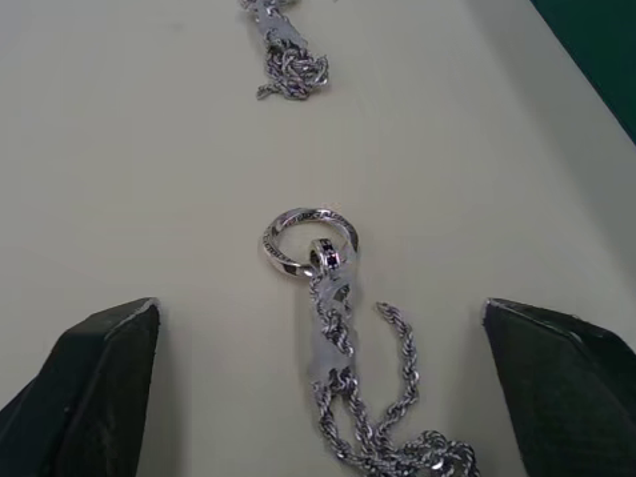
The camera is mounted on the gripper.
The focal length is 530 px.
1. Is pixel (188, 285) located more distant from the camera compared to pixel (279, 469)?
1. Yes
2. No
1
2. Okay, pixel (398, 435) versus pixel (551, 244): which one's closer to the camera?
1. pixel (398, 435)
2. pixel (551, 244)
1
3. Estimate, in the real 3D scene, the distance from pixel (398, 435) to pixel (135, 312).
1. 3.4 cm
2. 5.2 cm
2
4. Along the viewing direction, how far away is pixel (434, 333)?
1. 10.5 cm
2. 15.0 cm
1
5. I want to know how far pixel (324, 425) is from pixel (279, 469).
1.0 cm.
